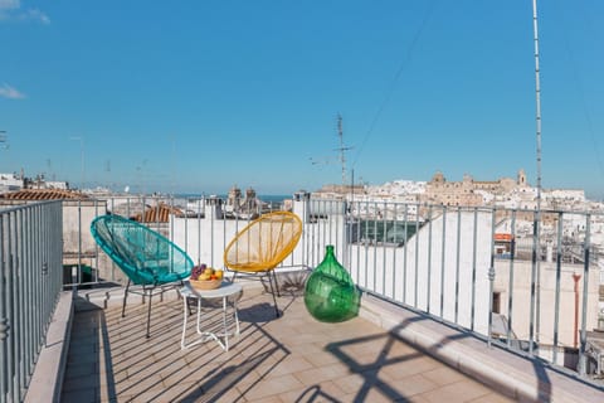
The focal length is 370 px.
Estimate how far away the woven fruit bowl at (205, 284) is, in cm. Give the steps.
Opposite edges: (189, 284), (221, 284)
Real size ≈ 22.2 cm
Apparent size = 221 - 189 = 32 px
Distance = focal length · real size / apparent size = 370 · 22.2 / 32 = 256.7 cm
